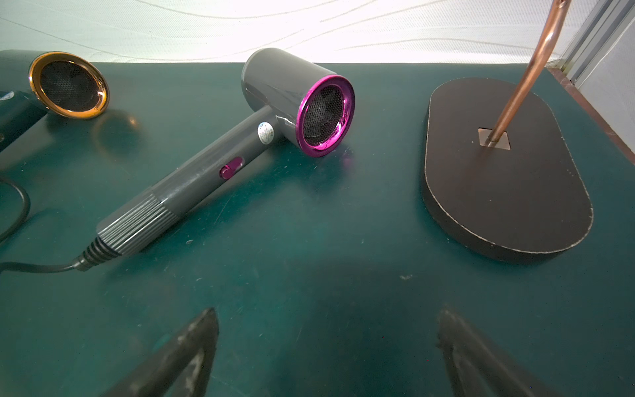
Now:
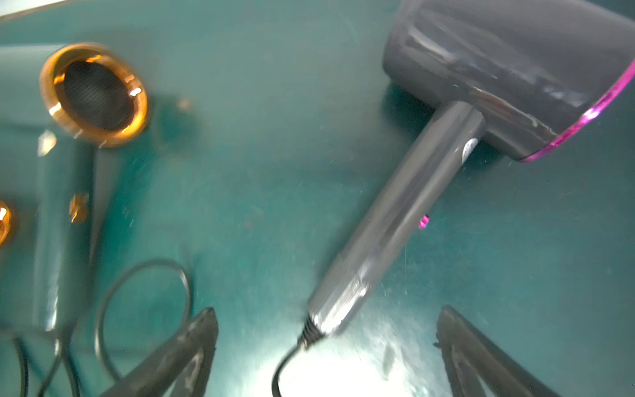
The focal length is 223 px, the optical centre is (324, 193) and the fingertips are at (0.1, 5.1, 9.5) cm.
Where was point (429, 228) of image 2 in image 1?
[246, 199]
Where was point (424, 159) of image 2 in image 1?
[236, 130]
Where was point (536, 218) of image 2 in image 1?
[321, 202]
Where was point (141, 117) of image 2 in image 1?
[92, 111]
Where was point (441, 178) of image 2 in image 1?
[244, 146]
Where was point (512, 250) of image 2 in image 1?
[298, 220]
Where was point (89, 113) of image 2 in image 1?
[53, 93]
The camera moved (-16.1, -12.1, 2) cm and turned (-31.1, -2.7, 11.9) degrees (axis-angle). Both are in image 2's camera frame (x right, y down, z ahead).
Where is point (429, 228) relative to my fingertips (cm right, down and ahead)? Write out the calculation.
In image 1: (246, 199)
Lens distortion: small
Corrected for the turn = (246, 199) rotated by (31.1, 2.7, -11.9) degrees = (238, 87)
Parallax in x = 238 − 429 = -191 px
Pixels from centre = 238 − 324 = -86 px
Depth = (focal length × move right − pixels from centre × move ahead) ÷ parallax = (223 × (-16.1) − (-86) × 2) ÷ (-191) = (-3590.3 − (-172)) ÷ (-191) = -3418.3 ÷ (-191) = 17.9 cm
Right of the camera ≈ 8.4 cm
Down from the camera ≈ 2.6 cm
From the fingertips = (right, down, depth) − fingertips = (8.4, 2.6, 17.9) − (0.1, 5.1, 9.5) = (8.3, -2.5, 8.4) cm
If I closed now, would that point be between the fingertips? no
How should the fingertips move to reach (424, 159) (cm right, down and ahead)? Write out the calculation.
In image 1: (236, 130)
Lens distortion: small
Corrected for the turn = (236, 130) rotated by (31.1, 2.7, -11.9) degrees = (189, -9)
Parallax in x = 189 − 424 = -235 px
Pixels from centre = 189 − 324 = -135 px
Depth = (focal length × move right − pixels from centre × move ahead) ÷ parallax = (223 × (-16.1) − (-135) × 2) ÷ (-235) = (-3590.3 − (-270)) ÷ (-235) = -3320.3 ÷ (-235) = 14.1 cm
Right of the camera ≈ 6.3 cm
Down from the camera ≈ -2.0 cm
From the fingertips = (right, down, depth) − fingertips = (6.3, -2.0, 14.1) − (0.1, 5.1, 9.5) = (6.2, -7.1, 4.6) cm
If I closed now, would that point be between the fingertips? no
